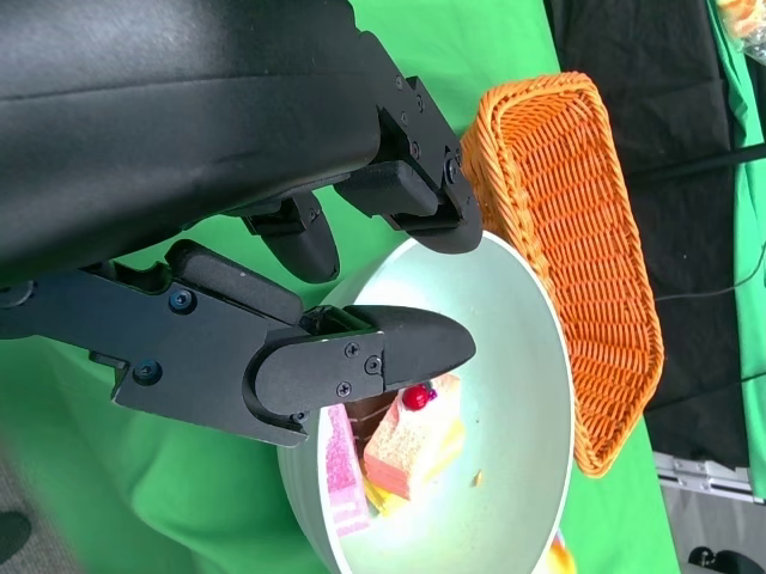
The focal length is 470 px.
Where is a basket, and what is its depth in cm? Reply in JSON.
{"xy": [575, 215], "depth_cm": 45.3}
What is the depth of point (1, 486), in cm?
67.6
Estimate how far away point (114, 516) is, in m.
0.215
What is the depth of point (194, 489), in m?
0.238
